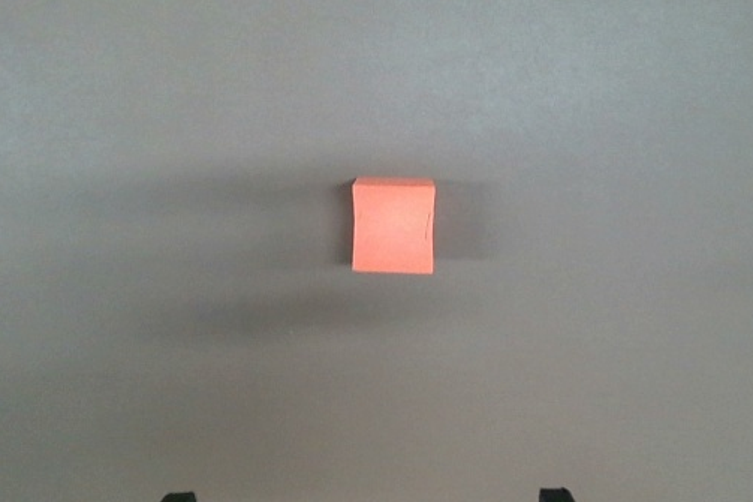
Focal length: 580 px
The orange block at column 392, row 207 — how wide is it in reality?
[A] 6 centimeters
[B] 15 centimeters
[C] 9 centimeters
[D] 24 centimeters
A
